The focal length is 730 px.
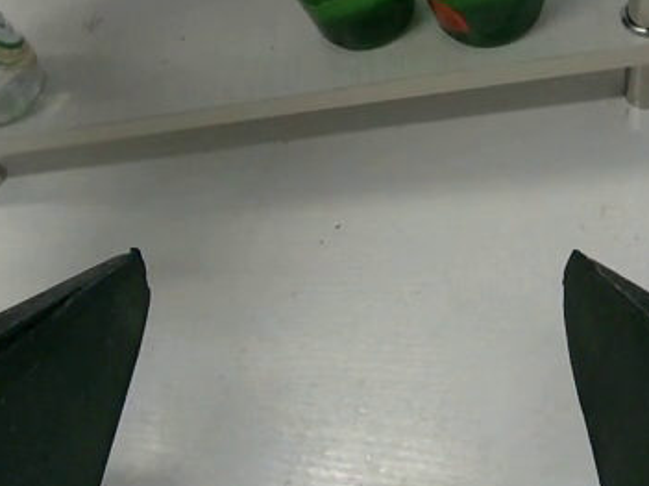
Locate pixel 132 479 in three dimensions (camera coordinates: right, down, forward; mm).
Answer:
(-102, 126, 406)

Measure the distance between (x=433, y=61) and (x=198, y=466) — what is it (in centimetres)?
25.0

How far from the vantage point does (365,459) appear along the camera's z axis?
1.211 feet

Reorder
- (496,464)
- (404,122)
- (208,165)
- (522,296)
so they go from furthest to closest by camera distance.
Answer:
(208,165), (404,122), (522,296), (496,464)

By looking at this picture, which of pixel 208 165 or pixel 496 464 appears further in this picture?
pixel 208 165

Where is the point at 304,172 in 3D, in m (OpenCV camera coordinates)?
(-0.012, -0.045, 0.461)

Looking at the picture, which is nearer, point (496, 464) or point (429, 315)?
point (496, 464)

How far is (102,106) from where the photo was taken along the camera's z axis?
1.484 ft

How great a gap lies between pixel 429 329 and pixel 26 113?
29.0 centimetres

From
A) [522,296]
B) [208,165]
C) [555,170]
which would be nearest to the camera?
[522,296]

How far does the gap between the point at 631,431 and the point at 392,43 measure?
32.5 cm

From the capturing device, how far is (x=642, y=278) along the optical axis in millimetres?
362

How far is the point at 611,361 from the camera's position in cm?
11.6

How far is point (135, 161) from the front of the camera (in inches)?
20.16

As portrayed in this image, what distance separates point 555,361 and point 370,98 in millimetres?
171

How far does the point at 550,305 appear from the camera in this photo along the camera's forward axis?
372mm

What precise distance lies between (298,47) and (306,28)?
1.5 centimetres

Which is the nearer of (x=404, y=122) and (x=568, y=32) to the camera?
(x=568, y=32)

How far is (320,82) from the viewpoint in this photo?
1.328 ft

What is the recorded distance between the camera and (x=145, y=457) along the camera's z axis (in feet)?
1.343

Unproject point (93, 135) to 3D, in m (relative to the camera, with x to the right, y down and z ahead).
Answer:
(-0.142, -0.067, 0.454)

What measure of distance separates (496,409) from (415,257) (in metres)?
0.096

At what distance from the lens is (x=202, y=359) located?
42.5 centimetres
